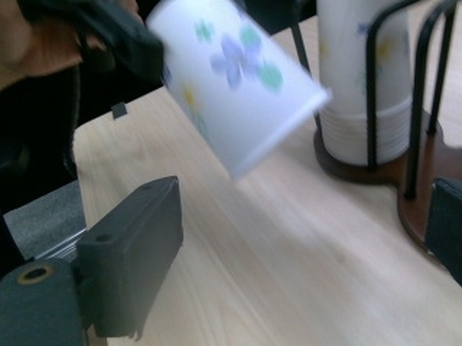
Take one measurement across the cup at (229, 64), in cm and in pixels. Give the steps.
Real size ≈ 5.4 cm
Edge pixels: (181, 106), (266, 33)
Size in the image = √((266 - 181)² + (106 - 33)²) = 112 px
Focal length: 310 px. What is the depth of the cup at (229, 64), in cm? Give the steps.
Distance = focal length × real size / size in the image = 310 × 5.4 / 112 = 14.9 cm
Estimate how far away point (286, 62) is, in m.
0.143
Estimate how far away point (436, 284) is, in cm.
17.9
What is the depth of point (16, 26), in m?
0.202
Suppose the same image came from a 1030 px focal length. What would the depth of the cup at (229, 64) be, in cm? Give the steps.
Distance = focal length × real size / size in the image = 1030 × 5.4 / 112 = 49.7 cm
